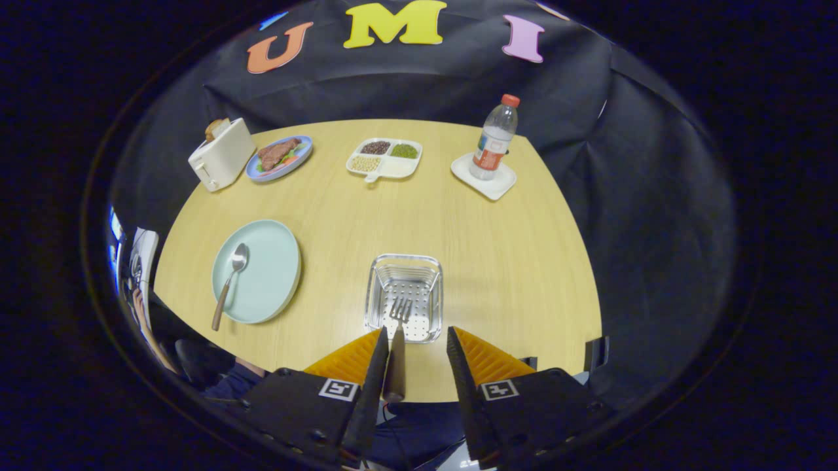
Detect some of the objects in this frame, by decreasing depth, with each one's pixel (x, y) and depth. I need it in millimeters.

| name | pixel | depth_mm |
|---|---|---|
| blue oval plate | [304, 150] | 456 |
| white divided tray | [388, 166] | 434 |
| cooked meat | [270, 156] | 414 |
| plastic water bottle | [500, 125] | 317 |
| silver metal basket | [393, 277] | 283 |
| light blue plate | [269, 279] | 275 |
| bread slice | [486, 362] | 87 |
| bread slice | [350, 362] | 86 |

